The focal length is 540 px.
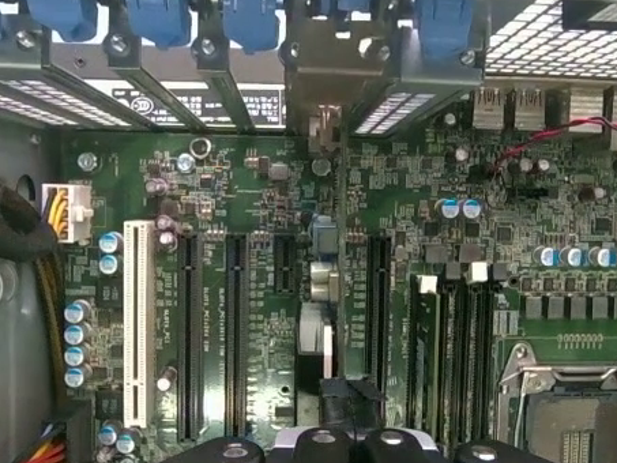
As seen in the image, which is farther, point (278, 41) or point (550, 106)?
point (550, 106)

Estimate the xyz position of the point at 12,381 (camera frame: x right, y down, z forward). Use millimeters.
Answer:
(-113, 57, 206)

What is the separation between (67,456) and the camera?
0.21 metres

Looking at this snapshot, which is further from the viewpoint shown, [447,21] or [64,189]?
[64,189]

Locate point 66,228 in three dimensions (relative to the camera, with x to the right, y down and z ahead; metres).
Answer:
(-0.093, -0.001, 0.207)

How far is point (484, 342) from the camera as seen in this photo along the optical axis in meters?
0.24

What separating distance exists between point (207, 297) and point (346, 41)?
0.471ft

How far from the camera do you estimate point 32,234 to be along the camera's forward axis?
18.4 cm

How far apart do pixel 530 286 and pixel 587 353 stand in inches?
1.67

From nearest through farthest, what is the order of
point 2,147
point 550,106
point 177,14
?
1. point 177,14
2. point 2,147
3. point 550,106

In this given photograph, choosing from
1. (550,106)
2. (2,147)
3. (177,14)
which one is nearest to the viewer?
(177,14)

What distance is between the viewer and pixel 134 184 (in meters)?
0.23

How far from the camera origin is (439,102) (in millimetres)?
153

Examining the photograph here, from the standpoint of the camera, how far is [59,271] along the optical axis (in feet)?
0.75

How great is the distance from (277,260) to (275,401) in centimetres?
6.3

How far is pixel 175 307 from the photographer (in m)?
0.23

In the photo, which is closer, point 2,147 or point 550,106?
point 2,147

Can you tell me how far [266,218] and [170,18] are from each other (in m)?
0.13

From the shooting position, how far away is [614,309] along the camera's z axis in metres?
0.24

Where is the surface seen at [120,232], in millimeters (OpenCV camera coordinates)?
(-81, 0, 233)

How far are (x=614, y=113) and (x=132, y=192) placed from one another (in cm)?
20.1

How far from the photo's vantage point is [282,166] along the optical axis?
23.4 centimetres
